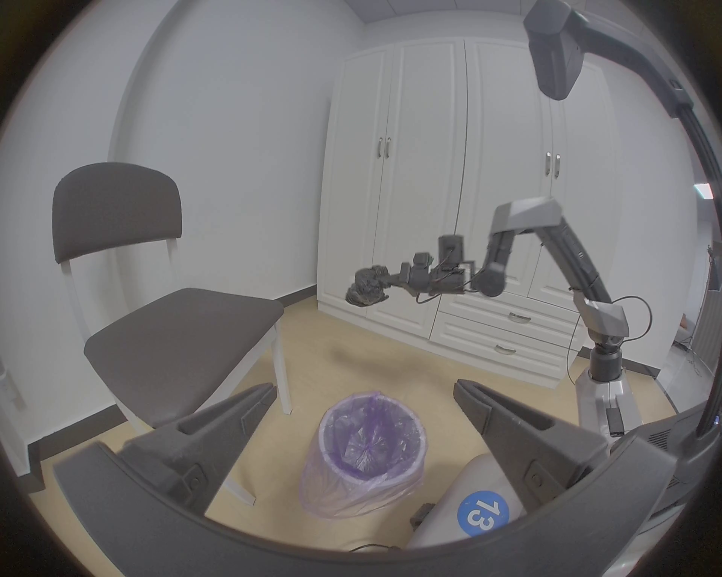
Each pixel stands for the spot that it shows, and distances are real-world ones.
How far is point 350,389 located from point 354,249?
2.414 feet

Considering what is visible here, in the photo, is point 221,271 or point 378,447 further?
point 221,271

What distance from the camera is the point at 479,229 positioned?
76.4 cm

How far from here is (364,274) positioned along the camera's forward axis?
0.51 metres

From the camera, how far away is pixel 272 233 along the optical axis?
112.0 cm

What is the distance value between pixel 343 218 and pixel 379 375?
0.87m

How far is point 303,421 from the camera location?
1.920ft

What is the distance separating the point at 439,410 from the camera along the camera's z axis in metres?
0.67

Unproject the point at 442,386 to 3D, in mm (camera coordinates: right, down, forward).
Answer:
(373, 442, 798)

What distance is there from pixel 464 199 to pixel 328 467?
101.9 cm

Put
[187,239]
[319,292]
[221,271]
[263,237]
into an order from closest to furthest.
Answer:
[187,239] < [221,271] < [263,237] < [319,292]

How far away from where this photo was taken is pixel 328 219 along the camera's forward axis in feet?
3.74

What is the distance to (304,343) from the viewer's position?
1.02m

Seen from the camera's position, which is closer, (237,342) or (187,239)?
(237,342)

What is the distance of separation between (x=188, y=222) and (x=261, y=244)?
0.44m

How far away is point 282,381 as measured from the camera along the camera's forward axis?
21.49 inches

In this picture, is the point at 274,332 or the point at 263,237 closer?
the point at 274,332

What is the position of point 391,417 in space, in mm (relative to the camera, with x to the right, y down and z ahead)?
(77, 326, 443)

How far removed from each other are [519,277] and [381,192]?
0.79 metres

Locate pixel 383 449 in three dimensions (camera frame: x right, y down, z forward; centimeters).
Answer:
(6.1, 43.9, 44.4)

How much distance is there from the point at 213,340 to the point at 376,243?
88.6cm

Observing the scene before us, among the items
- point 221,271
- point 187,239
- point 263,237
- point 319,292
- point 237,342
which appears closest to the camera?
point 237,342

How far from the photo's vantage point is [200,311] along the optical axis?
1.199 ft
